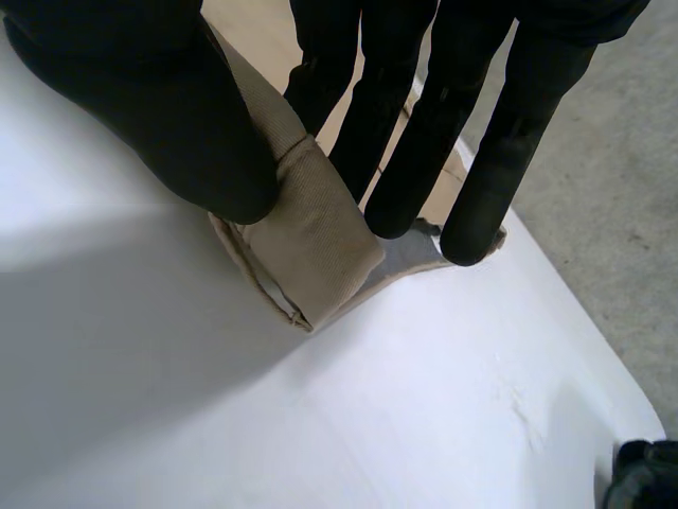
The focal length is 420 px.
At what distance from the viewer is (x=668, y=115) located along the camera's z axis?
1.684 ft

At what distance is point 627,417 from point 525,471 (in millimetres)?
309

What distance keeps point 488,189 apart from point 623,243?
571 millimetres

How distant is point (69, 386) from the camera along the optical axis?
120 mm

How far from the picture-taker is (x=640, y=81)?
520 millimetres

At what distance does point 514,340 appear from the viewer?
358 millimetres

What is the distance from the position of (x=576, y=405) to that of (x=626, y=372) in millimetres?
289

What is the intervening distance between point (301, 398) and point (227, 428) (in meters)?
0.037

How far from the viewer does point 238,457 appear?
0.467 feet

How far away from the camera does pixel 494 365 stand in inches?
12.17

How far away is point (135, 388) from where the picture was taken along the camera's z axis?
0.432ft

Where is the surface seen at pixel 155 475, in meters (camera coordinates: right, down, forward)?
(-0.054, 0.067, 0.123)

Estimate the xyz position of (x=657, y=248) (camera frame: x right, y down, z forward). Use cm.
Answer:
(42.9, -0.3, 55.0)

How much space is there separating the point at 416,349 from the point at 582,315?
0.449m

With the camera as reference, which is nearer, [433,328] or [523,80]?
[523,80]

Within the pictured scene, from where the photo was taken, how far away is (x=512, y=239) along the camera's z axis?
1.766 feet

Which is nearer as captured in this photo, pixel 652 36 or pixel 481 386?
pixel 481 386

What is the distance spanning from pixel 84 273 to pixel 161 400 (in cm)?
5.0

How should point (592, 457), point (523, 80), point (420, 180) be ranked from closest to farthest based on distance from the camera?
point (523, 80), point (420, 180), point (592, 457)

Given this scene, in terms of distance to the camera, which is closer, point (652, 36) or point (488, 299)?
point (488, 299)

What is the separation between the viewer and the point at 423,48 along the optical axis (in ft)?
2.114

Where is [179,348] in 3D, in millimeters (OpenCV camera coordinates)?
(-56, 35, 149)

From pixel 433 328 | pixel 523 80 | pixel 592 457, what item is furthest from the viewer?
pixel 592 457
